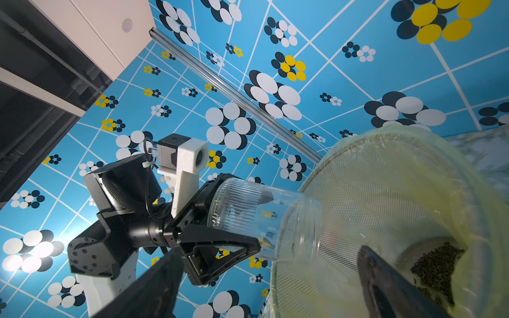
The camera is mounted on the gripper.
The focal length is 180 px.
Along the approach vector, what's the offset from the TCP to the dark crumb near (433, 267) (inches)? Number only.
5.8

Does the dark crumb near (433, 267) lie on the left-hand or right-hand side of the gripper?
right

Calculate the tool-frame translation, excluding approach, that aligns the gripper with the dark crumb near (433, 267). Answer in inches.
right by 12.3 and down by 9.2

